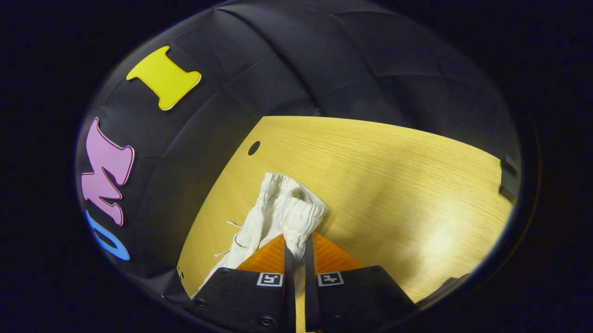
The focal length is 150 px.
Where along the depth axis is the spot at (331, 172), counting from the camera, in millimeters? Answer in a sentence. The distance from the camera to the spot at (331, 172) is 202 millimeters.
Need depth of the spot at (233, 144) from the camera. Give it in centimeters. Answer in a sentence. The estimated depth of the spot at (233, 144) from the camera is 50.7 centimeters.
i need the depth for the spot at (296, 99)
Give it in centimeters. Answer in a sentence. The camera is separated from the spot at (296, 99) by 49.0 centimeters.
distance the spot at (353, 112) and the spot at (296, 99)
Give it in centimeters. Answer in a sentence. A string stretched from the spot at (353, 112) to the spot at (296, 99) would measure 21.3 centimeters.
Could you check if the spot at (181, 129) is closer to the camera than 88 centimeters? Yes.
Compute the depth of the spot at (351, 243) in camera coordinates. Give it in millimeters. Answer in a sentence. The camera sees the spot at (351, 243) at a depth of 133 millimeters.
